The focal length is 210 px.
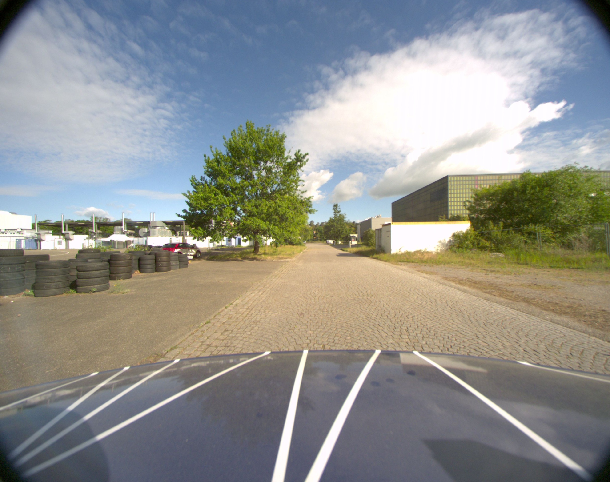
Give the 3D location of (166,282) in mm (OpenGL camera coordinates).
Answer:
(-5593, -1549, -8555)

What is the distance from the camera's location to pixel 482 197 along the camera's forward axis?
20.9 metres

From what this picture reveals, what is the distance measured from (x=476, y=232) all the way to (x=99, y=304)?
2247 cm

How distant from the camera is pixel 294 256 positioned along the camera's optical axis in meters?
20.2

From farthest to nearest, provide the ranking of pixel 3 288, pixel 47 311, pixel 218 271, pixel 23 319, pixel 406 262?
pixel 406 262, pixel 218 271, pixel 3 288, pixel 47 311, pixel 23 319

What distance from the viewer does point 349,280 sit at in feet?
27.7

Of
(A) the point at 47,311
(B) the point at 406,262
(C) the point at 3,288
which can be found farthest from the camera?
(B) the point at 406,262

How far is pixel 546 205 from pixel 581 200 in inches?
91.8

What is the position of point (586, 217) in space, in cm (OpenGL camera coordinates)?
(1875, 171, -1434)

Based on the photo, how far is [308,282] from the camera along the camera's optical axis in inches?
330

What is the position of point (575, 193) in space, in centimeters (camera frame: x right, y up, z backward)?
(1832, 337, -1459)

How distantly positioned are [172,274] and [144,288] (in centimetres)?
355

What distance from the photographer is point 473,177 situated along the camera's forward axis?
30.1 m

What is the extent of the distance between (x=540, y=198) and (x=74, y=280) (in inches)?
1025

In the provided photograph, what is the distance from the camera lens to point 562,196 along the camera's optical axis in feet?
48.2

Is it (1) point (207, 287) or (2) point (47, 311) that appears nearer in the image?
(2) point (47, 311)

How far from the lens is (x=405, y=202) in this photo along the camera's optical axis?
4524cm

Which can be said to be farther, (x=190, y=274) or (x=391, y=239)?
(x=391, y=239)

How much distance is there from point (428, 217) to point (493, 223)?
20.1 m

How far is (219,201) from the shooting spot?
598 inches

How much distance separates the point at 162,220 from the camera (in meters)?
54.7

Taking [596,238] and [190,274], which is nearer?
[190,274]

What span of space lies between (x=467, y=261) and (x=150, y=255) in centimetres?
1779
